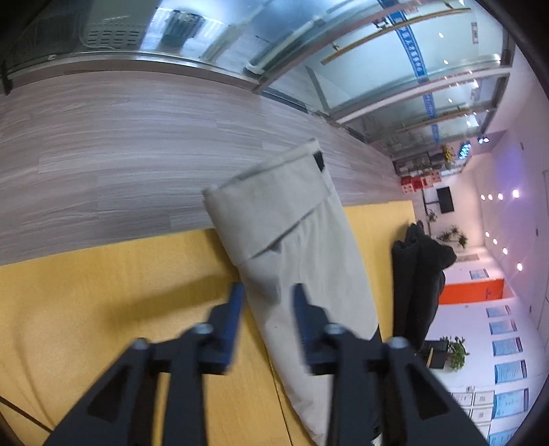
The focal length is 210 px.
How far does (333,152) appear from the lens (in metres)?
1.953

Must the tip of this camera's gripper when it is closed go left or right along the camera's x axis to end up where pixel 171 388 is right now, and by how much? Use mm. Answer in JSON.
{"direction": "left", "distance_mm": 29}

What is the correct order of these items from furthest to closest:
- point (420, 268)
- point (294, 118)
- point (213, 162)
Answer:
point (294, 118)
point (213, 162)
point (420, 268)

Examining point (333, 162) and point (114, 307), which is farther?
point (333, 162)

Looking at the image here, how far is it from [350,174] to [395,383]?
7.824 ft

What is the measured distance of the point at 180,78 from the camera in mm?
929

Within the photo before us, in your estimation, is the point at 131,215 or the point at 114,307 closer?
the point at 114,307

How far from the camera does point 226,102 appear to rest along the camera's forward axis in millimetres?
1143

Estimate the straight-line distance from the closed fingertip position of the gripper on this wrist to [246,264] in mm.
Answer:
41

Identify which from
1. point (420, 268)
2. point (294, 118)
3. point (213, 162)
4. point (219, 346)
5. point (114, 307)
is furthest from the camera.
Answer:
point (294, 118)

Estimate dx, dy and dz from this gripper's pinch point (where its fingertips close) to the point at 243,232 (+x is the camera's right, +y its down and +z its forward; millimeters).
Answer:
(-17, -37, 33)

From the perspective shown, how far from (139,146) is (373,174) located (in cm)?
291.6

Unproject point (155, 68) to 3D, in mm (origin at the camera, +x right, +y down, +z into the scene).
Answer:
(-641, -962, 809)

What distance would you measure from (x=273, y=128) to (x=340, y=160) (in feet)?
3.157

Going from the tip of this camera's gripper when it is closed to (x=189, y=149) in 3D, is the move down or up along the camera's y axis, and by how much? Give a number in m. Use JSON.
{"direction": "up", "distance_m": 0.466}

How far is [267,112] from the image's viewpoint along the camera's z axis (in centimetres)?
137.3

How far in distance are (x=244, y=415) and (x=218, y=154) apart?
1.126 meters

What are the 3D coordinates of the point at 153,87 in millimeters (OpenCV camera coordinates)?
(-616, -802, 821)

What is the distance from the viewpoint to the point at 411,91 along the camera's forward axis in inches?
49.37

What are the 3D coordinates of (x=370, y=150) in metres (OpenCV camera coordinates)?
(1.627, -1.321, 2.837)

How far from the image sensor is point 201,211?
38.38 inches

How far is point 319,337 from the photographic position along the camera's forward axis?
0.080 meters

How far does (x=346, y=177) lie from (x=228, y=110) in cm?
142.6

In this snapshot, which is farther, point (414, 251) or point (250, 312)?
point (414, 251)

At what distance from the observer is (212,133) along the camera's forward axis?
1059mm

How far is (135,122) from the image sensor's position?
30.21 inches

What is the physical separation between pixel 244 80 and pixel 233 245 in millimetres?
1500
